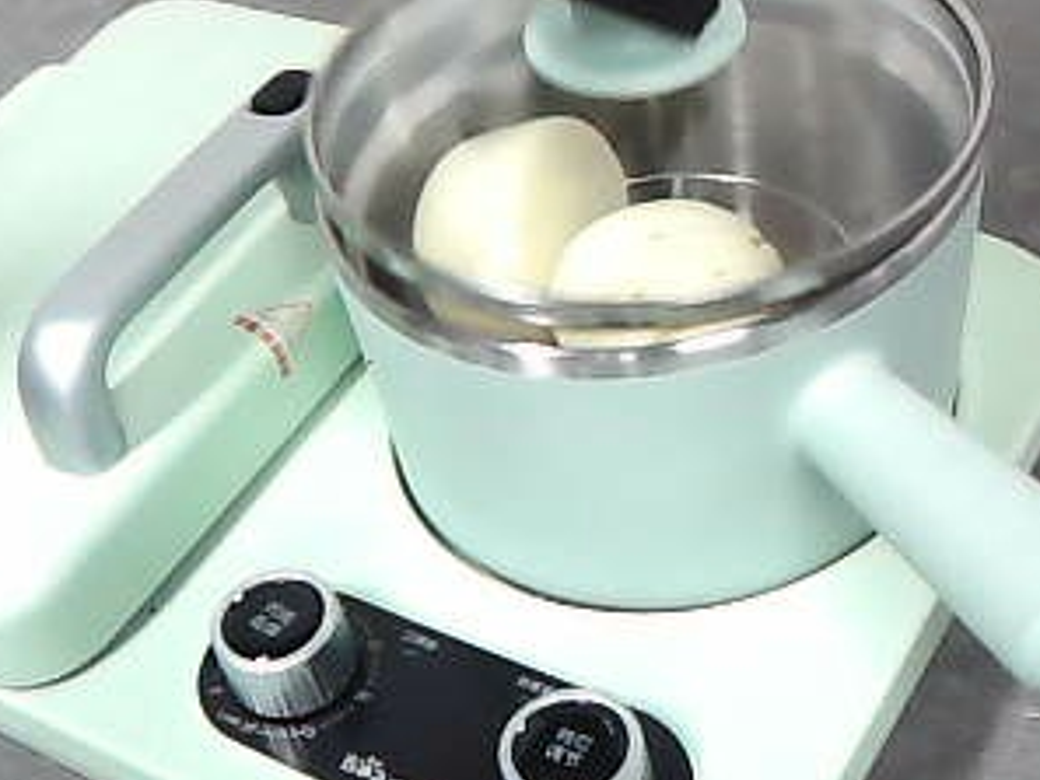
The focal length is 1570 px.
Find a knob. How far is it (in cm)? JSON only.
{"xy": [288, 648], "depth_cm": 38.2}
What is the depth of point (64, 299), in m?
0.40
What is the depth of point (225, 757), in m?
0.39
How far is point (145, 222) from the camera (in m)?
0.41
